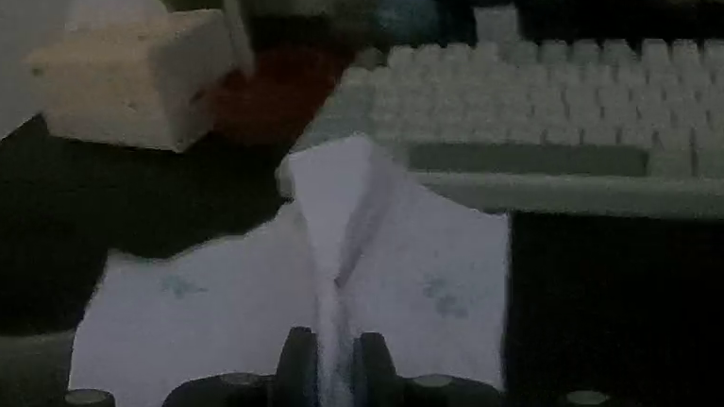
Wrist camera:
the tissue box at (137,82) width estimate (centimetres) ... 8.7
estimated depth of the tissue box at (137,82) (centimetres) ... 44.6
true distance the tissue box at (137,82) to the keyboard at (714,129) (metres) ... 0.343
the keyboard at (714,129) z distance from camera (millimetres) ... 306
